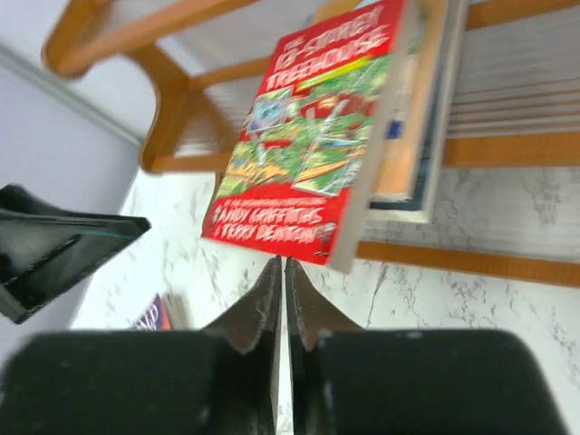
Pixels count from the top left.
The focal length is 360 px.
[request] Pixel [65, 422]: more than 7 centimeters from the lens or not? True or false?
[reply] false
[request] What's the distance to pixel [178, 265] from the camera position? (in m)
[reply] 0.59 meters
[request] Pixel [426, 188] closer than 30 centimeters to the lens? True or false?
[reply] true
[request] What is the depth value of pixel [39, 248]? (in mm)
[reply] 220 millimeters
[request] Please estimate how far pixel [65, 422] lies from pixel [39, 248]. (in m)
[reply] 0.23 meters
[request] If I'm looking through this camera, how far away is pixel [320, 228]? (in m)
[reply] 0.21 meters
